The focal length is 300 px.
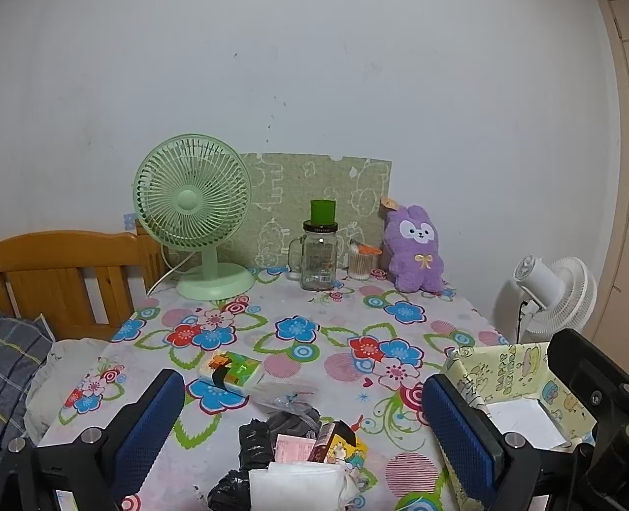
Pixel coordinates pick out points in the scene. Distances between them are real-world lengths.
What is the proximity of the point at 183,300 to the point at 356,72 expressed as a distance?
2.155ft

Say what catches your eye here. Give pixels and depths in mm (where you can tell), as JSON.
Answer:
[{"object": "glass mug jar", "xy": [319, 258]}, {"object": "wooden bed headboard", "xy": [63, 278], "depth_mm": 674}, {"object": "purple plush bunny", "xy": [415, 249], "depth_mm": 661}, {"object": "green desk fan", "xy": [196, 214], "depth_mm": 485}, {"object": "worktop", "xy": [324, 332], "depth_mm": 489}]

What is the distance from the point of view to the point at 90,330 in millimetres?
737

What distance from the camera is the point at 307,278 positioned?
25.33 inches

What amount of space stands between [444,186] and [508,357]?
56.2 centimetres

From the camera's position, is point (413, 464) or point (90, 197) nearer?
point (413, 464)

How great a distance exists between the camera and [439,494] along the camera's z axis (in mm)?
207

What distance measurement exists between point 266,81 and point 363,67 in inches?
9.27

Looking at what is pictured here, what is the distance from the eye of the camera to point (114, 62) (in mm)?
547

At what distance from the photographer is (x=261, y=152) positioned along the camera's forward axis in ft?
2.246

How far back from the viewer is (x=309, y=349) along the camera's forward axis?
0.445 meters

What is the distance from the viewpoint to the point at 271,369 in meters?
0.396

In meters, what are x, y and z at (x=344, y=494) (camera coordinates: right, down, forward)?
(0.024, 0.173, 0.171)

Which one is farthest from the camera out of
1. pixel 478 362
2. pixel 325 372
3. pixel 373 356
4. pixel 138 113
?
pixel 138 113

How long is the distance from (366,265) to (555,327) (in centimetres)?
57.6

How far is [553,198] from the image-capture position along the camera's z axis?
781mm

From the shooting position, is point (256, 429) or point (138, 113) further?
point (138, 113)

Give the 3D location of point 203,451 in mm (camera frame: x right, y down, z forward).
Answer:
(-115, 202, 252)
